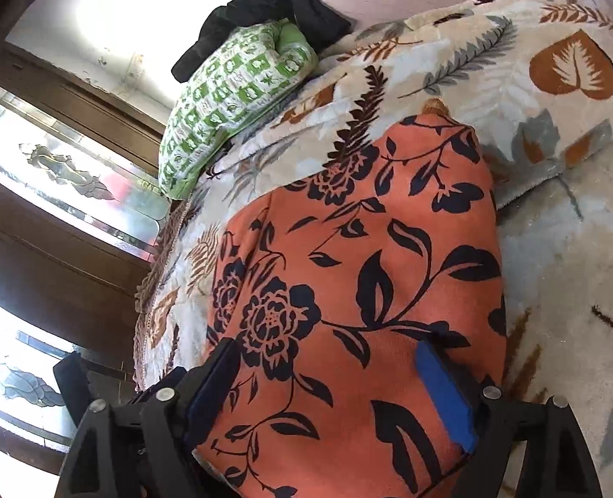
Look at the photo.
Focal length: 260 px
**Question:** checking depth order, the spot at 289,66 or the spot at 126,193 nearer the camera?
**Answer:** the spot at 289,66

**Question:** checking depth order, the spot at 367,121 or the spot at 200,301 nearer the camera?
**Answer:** the spot at 367,121

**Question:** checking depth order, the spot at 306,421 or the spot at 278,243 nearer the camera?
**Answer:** the spot at 306,421

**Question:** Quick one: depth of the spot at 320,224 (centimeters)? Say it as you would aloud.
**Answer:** nineteen centimetres

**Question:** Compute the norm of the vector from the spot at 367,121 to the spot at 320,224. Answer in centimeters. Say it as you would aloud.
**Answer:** eighteen centimetres

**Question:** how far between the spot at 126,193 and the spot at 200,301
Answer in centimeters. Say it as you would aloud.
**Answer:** ninety-two centimetres

